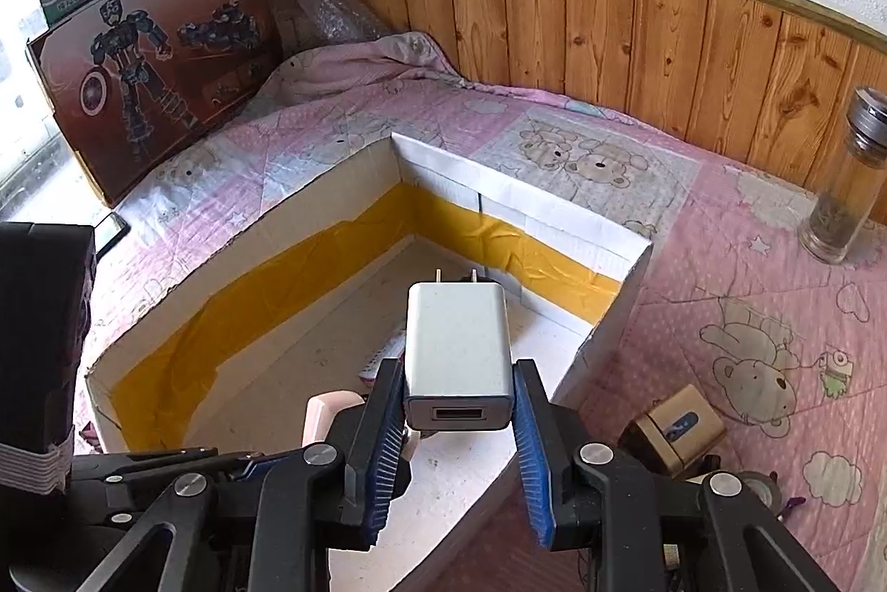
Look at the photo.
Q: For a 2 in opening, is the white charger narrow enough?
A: yes
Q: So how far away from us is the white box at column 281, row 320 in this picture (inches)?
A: ~13.1 in
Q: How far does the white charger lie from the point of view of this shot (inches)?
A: ~4.6 in
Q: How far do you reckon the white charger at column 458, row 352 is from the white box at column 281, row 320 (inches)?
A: ~10.2 in
